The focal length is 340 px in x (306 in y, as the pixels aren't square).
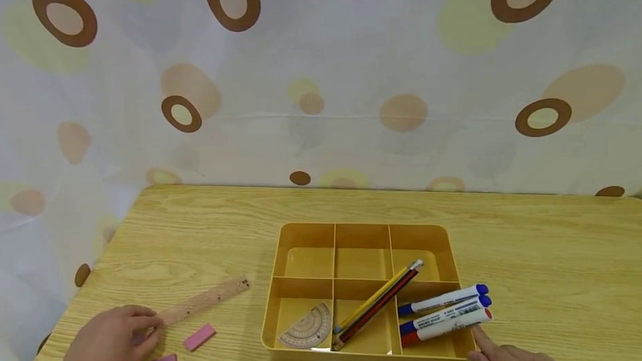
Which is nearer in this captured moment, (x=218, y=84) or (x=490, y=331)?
(x=490, y=331)

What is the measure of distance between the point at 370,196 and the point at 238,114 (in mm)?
301

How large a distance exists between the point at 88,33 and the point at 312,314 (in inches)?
20.82

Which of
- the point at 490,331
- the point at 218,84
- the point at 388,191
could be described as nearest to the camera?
the point at 490,331

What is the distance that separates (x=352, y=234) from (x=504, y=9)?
378 millimetres

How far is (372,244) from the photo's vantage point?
51.8 centimetres

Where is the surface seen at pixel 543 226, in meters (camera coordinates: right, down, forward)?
(0.390, 0.090, 0.596)

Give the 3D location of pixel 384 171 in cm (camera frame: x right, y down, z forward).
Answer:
(12.3, -1.8, 66.2)

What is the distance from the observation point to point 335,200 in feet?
2.235

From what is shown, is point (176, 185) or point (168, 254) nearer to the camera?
point (168, 254)

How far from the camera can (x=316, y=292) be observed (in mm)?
516

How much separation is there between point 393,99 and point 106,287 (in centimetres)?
58.8

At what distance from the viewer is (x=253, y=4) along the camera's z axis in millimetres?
449

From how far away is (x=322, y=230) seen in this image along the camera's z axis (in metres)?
0.526

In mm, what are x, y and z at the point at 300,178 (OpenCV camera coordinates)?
(-43, -4, 702)

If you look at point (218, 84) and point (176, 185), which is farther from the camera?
point (176, 185)

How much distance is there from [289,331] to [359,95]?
0.415 metres

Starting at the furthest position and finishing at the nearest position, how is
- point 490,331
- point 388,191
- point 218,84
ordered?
point 388,191 > point 218,84 > point 490,331

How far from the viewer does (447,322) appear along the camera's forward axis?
1.354 feet

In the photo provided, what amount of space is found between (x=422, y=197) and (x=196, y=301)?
1.507 ft

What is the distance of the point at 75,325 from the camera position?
0.496 m

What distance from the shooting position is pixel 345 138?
0.614m

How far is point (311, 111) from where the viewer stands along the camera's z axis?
580mm
